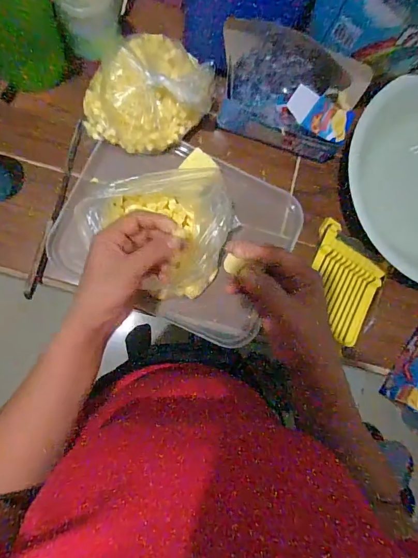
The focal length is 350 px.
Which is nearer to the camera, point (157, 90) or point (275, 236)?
point (157, 90)

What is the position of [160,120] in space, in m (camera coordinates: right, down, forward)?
(-0.065, -0.213, 0.475)

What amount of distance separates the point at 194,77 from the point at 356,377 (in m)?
0.581

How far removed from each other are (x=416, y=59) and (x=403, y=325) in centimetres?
36.9

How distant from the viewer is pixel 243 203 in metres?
0.534

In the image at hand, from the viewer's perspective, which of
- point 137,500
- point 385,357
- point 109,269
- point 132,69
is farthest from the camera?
point 385,357

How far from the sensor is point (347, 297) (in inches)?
20.18

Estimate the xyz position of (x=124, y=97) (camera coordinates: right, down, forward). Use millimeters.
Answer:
(-106, -226, 439)

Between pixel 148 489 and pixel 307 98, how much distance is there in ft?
1.654

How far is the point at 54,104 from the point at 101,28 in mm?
155

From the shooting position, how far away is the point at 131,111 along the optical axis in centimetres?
45.2

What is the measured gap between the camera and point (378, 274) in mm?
524

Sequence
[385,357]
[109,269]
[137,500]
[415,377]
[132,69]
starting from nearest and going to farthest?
[109,269] < [137,500] < [132,69] < [415,377] < [385,357]

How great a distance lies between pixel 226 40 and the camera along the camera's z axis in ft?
1.441

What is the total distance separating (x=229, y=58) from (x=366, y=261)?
34.0cm

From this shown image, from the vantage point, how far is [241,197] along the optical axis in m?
0.532

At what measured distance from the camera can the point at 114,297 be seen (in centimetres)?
32.9

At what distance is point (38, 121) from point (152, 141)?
194 millimetres

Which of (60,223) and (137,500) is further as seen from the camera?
(60,223)

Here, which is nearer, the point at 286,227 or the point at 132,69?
the point at 132,69

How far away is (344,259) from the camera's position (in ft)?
1.688

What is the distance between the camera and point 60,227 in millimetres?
472

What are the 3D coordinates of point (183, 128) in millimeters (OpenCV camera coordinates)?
(-36, -209, 488)
